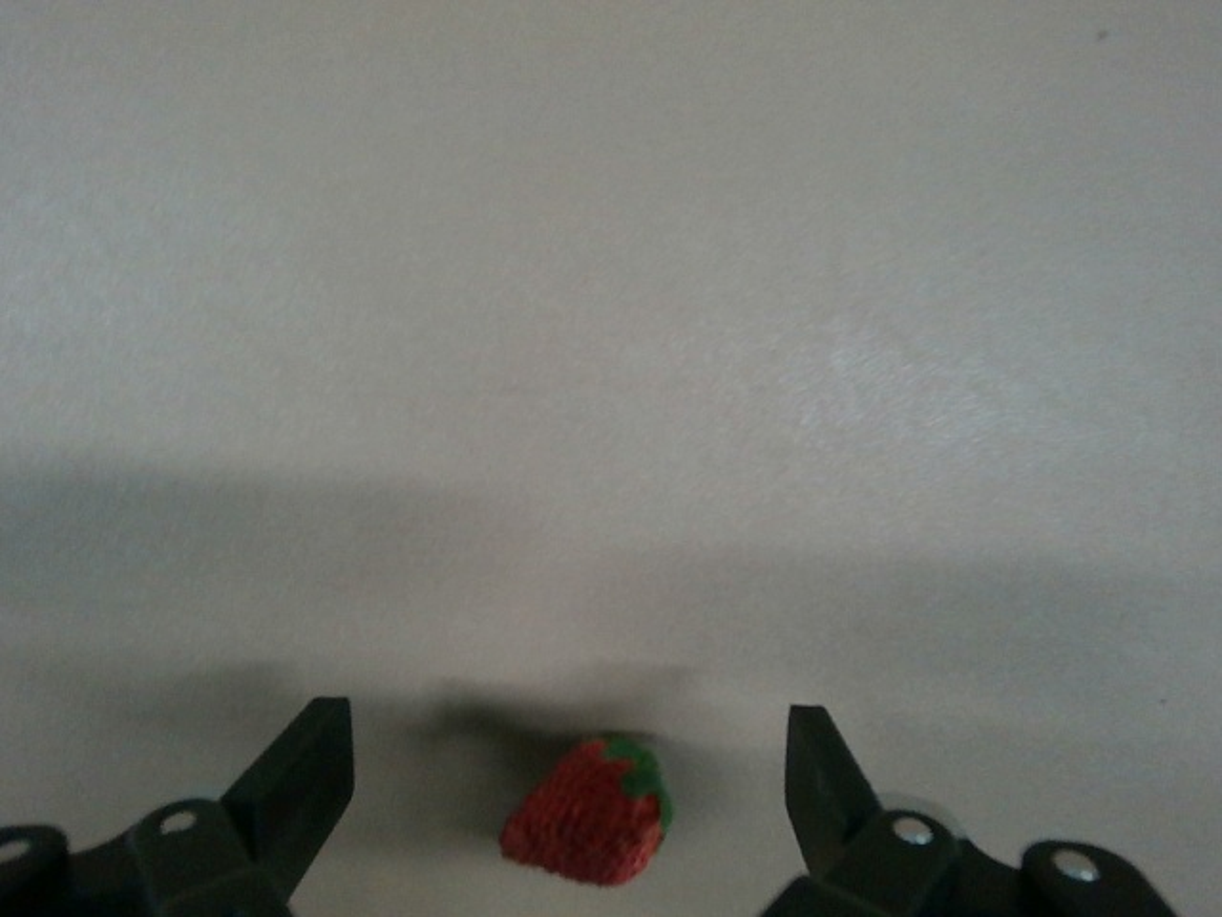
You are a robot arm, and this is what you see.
Width-wise, the strawberry comes in at three centimetres.
Seen from the camera, the strawberry lies at a depth of sixteen centimetres.
